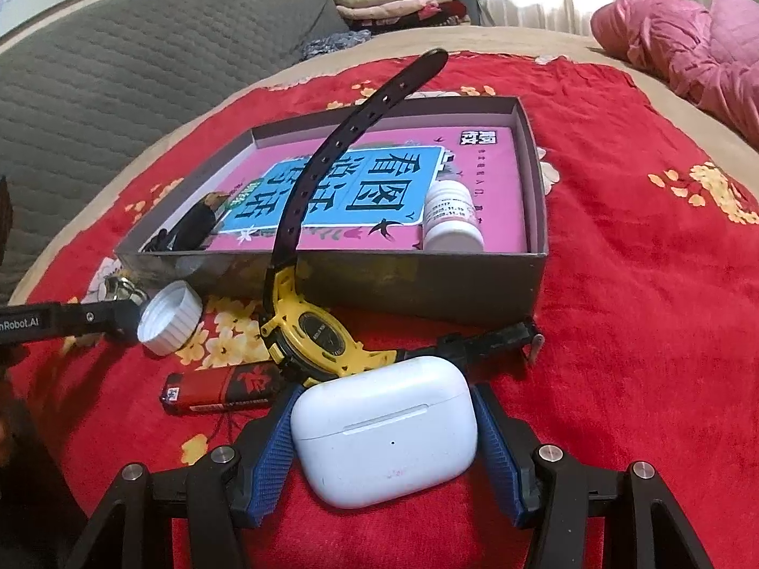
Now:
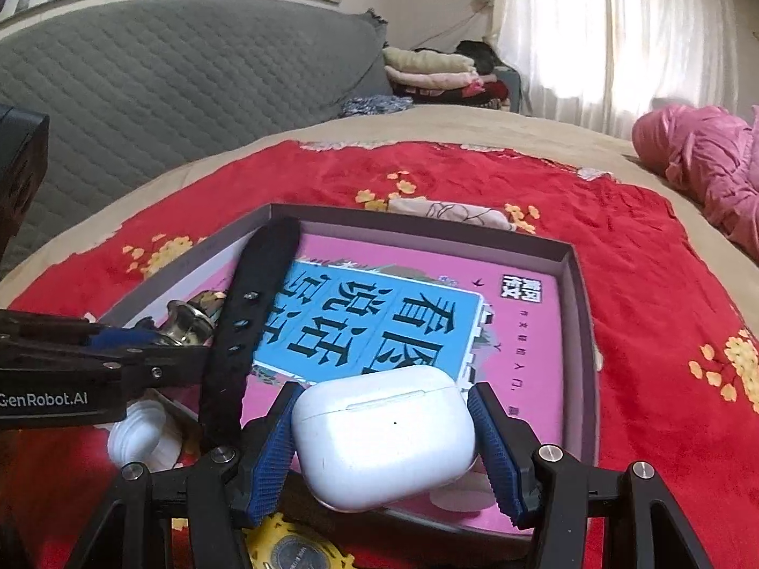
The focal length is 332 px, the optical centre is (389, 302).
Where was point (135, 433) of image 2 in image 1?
[160, 316]
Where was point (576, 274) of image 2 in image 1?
[522, 114]
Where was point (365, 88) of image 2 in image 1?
[320, 29]
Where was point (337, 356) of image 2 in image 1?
[324, 204]
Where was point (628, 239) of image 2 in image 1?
[584, 100]
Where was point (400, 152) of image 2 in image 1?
[362, 70]
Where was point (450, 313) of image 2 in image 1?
[416, 160]
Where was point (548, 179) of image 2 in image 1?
[504, 67]
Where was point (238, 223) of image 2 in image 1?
[225, 149]
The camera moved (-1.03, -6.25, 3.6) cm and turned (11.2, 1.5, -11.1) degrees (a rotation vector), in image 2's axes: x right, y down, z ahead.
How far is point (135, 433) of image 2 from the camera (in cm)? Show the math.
Same point in image 1: (160, 316)
Lens distortion: too large to triangulate
Depth by eye ≈ 14.0 cm
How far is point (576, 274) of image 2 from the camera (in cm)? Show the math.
Same point in image 1: (522, 114)
Lens distortion: too large to triangulate
Depth by eye ≈ 20.7 cm
